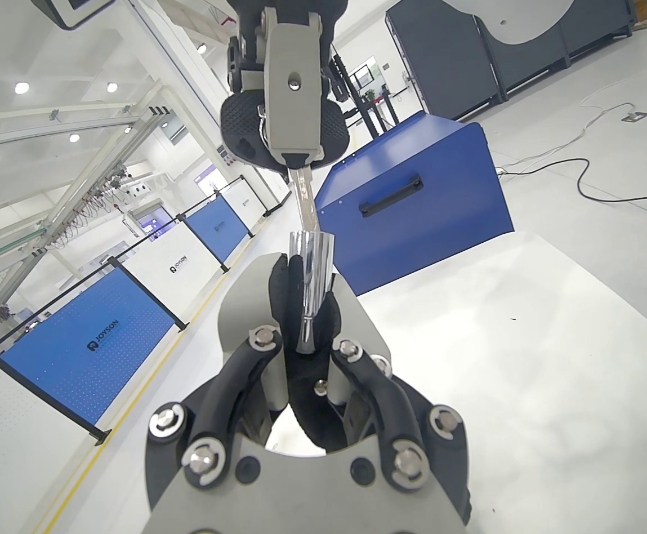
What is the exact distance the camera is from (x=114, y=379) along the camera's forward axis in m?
2.419

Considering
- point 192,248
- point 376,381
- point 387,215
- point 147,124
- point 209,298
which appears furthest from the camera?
point 147,124

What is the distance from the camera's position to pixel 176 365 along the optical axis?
252.7cm

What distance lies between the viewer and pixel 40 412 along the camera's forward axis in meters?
2.004

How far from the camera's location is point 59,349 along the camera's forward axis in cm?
214.2

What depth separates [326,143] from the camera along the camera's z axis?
0.440ft

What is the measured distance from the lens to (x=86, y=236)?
15.248 feet

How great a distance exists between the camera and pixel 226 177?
599.1 centimetres

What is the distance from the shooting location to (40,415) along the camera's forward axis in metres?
1.998

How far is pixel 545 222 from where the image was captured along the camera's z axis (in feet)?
4.647

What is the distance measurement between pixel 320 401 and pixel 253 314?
0.146 feet

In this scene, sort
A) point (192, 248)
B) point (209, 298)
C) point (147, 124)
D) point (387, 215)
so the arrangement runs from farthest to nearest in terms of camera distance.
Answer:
point (147, 124) > point (192, 248) > point (209, 298) > point (387, 215)

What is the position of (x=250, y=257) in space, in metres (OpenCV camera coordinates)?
(-1.199, -0.152, 4.380)

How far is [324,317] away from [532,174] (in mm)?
2300

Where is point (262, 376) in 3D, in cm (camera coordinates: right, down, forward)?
(-1.8, 3.1, 7.5)

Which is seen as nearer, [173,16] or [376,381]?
[376,381]

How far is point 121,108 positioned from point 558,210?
246.47 inches

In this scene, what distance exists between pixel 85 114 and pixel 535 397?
20.165 ft

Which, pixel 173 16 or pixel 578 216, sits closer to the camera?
pixel 578 216

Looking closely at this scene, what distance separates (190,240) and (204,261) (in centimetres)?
39.6

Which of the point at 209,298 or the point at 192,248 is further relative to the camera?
the point at 192,248

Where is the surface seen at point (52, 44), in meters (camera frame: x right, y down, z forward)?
(-3.482, -2.900, 3.013)

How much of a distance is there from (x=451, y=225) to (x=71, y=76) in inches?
222.14
